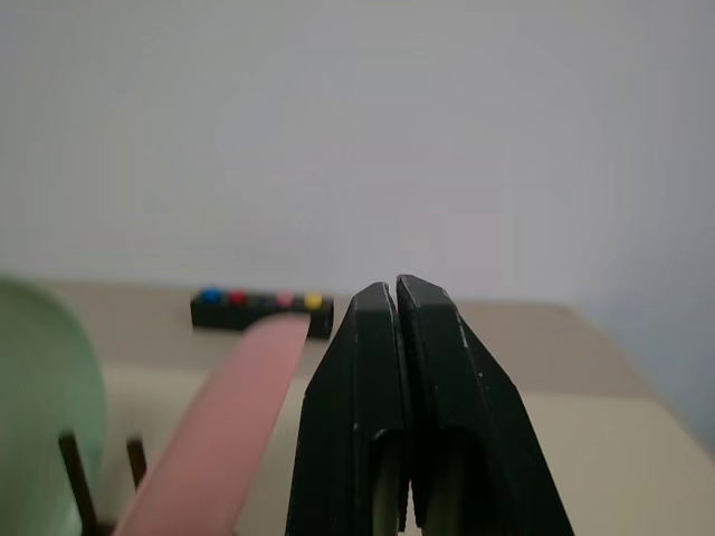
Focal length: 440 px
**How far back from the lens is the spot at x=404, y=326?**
76 mm

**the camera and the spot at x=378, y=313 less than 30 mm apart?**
no

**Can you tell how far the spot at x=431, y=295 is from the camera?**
82 mm

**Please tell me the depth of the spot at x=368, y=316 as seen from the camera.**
76 mm

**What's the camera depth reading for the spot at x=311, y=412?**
63 mm

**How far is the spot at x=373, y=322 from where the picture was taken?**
74 mm

